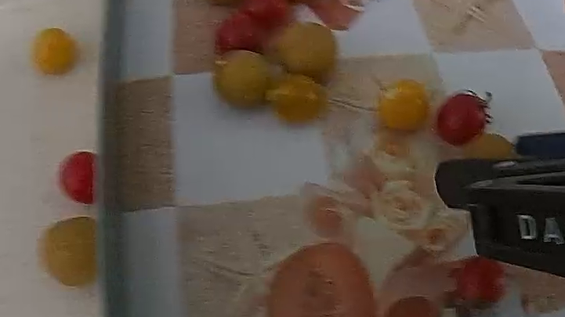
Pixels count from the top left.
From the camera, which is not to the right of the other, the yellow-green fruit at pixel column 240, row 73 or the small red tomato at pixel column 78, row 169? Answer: the small red tomato
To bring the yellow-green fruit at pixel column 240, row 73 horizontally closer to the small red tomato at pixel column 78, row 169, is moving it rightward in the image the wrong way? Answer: yes
